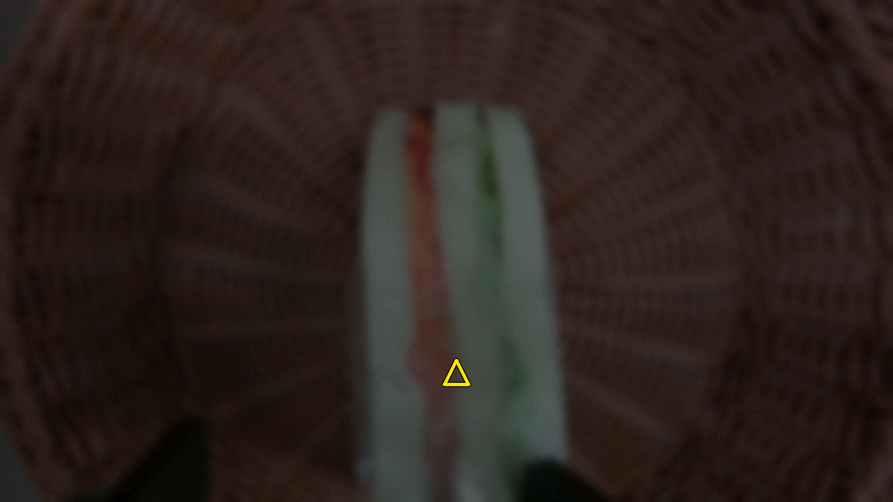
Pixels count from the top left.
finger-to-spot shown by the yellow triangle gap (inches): 1.2
